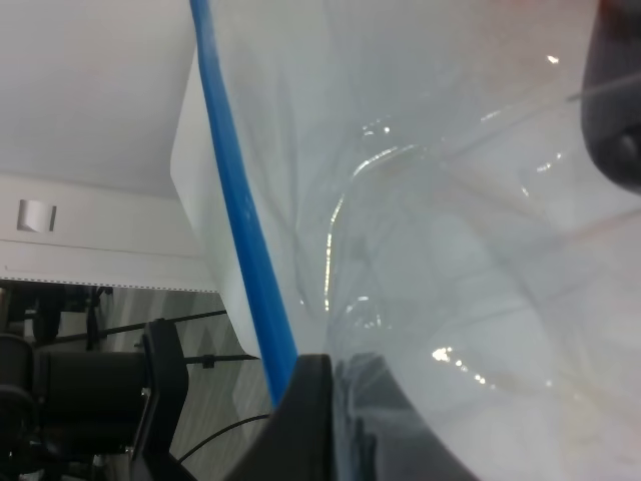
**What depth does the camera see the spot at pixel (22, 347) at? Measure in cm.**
Approximately 53.5 centimeters.

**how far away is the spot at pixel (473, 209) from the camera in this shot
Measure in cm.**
Approximately 31.2 centimeters.

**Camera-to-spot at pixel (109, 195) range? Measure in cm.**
Approximately 142.2 centimeters.

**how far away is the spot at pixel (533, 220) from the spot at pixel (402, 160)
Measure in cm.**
Approximately 10.3 centimeters.

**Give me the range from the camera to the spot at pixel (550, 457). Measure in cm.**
Approximately 25.5 centimeters.

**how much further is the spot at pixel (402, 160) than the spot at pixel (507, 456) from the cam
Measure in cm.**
Approximately 9.5 centimeters.

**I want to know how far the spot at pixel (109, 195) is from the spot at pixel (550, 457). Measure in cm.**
Approximately 132.2 centimeters.

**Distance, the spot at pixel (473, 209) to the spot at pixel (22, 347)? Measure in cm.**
Approximately 42.0 centimeters.

